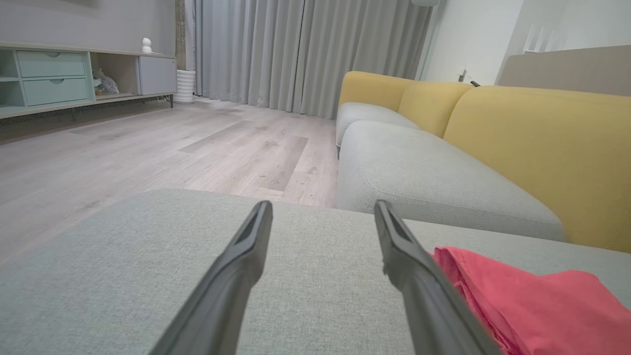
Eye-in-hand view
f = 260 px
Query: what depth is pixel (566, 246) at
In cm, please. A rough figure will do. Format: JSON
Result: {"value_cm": 42}
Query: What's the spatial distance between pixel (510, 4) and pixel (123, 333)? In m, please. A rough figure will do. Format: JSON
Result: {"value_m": 2.33}
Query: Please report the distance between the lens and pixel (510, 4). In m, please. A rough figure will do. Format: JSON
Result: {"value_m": 1.59}
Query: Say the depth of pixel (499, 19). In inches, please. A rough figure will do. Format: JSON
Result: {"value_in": 67}
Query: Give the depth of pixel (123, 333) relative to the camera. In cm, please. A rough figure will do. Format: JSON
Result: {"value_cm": 18}
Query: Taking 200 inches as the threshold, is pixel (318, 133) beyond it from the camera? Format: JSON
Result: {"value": false}
